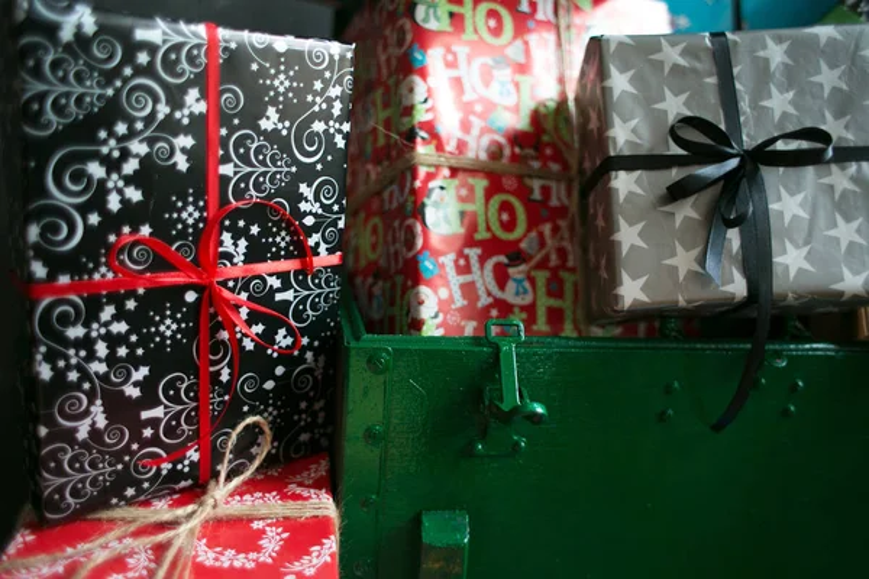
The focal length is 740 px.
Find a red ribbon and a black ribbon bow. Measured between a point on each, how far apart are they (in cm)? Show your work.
Red ribbon: pixel (202, 271), depth ≈ 41.1 cm
Black ribbon bow: pixel (745, 217), depth ≈ 45.7 cm
Difference in the image plane ≈ 32.2 cm
Depth difference = 45.7 − 41.1 = 4.6 cm
Straight-line distance = √(difference in the image plane² + depth difference²) = √(32.2² + 4.6²) = 32.5 cm
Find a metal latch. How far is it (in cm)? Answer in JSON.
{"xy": [506, 395], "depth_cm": 42.8}
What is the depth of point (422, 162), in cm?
51.5
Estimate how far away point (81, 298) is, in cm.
39.0
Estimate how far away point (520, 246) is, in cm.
53.0
